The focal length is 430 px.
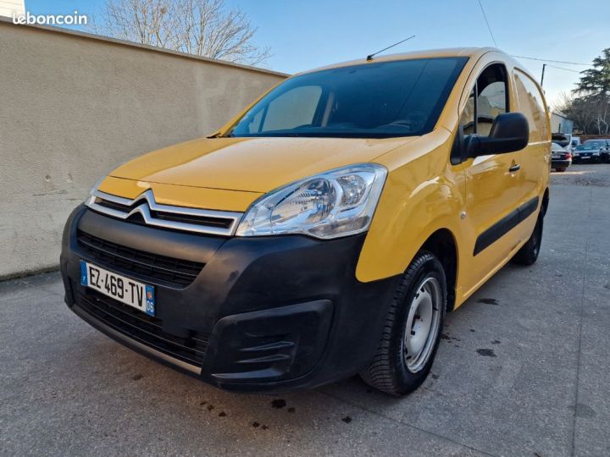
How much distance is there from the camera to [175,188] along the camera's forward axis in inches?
67.4

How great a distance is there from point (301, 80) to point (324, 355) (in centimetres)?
212

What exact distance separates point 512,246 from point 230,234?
2.50 meters

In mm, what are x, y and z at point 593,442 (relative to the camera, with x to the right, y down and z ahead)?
(1145, 849, 1689)

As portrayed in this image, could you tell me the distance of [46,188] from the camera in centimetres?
394

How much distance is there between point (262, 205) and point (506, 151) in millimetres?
1383

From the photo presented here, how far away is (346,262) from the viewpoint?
1.48 meters

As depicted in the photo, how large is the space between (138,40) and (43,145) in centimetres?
1268

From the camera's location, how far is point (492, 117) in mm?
2699

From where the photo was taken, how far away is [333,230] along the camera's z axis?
58.7 inches

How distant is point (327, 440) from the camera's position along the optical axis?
1708 mm

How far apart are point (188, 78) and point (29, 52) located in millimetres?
1670

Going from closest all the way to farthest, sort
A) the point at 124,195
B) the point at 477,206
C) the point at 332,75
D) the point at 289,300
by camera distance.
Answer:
the point at 289,300, the point at 124,195, the point at 477,206, the point at 332,75

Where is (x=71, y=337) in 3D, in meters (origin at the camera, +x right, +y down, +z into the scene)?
(-1.45, 0.67, 2.64)

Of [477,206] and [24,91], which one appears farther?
[24,91]

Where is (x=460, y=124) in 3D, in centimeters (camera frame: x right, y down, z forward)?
(79, -52, 215)

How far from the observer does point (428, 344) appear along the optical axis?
2.11 m

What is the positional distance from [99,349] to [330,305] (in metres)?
1.68

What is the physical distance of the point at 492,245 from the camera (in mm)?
2635

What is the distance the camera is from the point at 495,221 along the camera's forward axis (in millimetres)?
2611

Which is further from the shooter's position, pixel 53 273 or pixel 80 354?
pixel 53 273

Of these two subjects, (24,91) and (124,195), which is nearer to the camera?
(124,195)

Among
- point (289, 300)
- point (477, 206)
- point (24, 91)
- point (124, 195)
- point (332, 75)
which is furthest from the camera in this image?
point (24, 91)
